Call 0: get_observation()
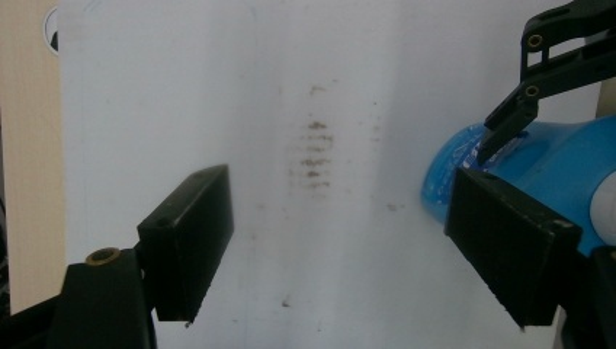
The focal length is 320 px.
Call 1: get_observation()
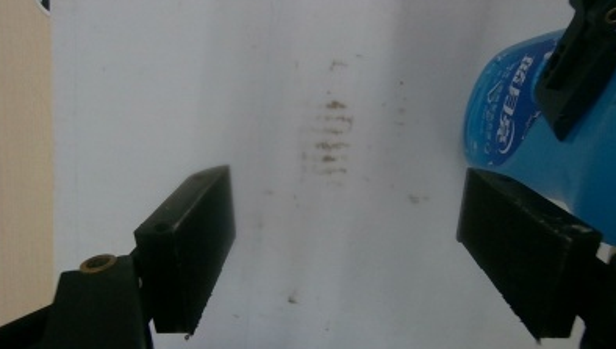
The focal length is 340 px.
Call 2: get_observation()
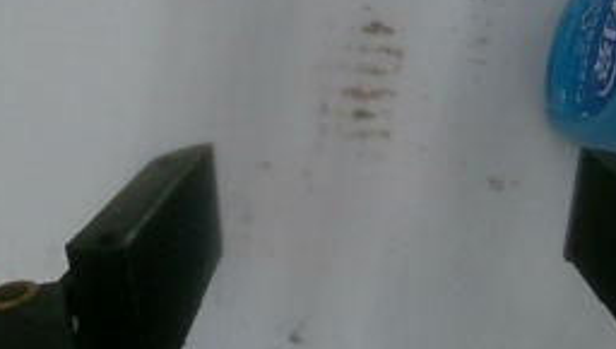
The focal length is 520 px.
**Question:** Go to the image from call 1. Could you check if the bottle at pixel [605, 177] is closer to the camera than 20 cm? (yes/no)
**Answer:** Yes.

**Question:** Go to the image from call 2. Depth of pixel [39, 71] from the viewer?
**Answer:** 30.0 cm.

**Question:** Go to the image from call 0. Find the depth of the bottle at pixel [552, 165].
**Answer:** 13.5 cm.

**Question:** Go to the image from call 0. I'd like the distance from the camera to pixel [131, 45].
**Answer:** 30.2 cm.

